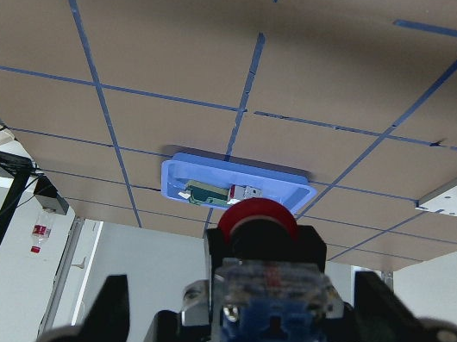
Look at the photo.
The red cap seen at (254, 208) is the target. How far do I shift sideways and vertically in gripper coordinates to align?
0.9 centimetres right, 2.3 centimetres up
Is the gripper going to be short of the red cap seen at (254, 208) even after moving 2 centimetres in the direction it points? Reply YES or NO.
YES
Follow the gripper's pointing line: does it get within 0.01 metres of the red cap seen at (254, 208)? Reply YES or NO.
NO
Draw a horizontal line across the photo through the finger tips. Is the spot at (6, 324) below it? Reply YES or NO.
YES
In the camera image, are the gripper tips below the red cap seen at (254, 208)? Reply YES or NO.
YES
